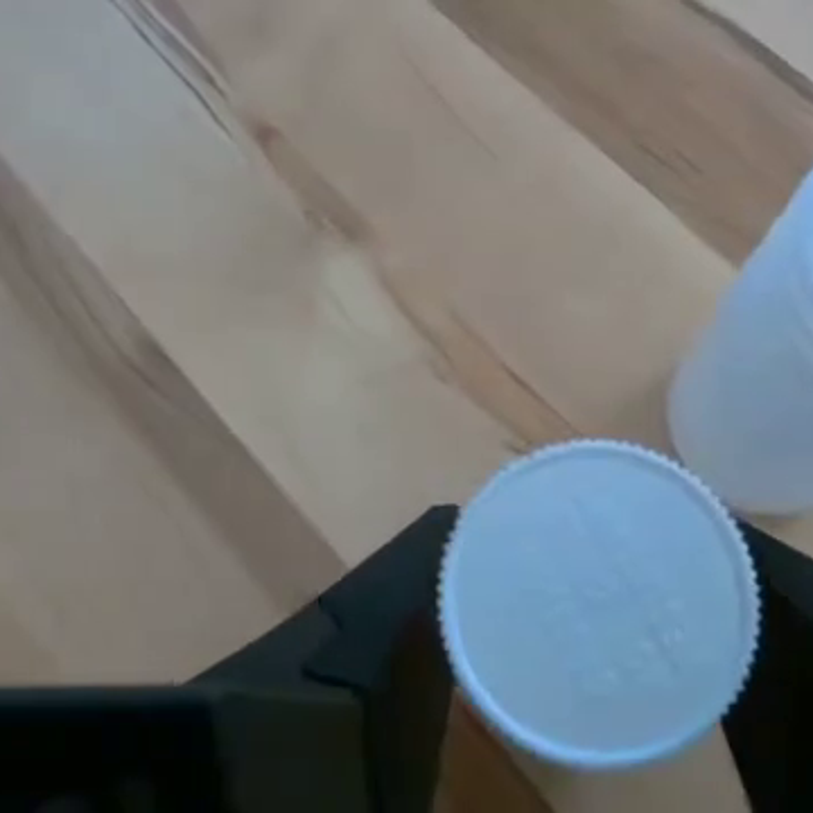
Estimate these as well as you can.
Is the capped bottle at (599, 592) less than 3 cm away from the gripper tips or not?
No.

